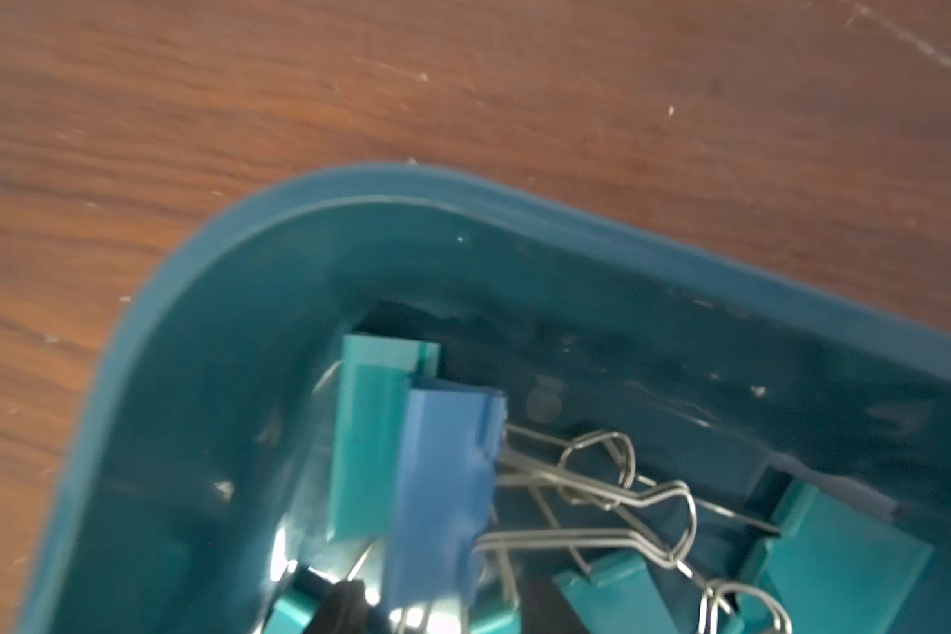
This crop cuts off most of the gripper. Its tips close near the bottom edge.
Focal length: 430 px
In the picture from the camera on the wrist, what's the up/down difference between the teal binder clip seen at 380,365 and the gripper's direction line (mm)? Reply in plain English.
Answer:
In the end effector frame, the vertical misalignment between the approach axis and the teal binder clip seen at 380,365 is 35 mm up.
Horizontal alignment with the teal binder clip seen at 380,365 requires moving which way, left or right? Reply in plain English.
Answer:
Relative to the end effector, the teal binder clip seen at 380,365 falls on the left.
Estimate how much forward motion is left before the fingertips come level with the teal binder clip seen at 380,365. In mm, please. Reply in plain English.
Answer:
In the pointing direction, the distance still to close between the jaws and the teal binder clip seen at 380,365 is 40 mm.
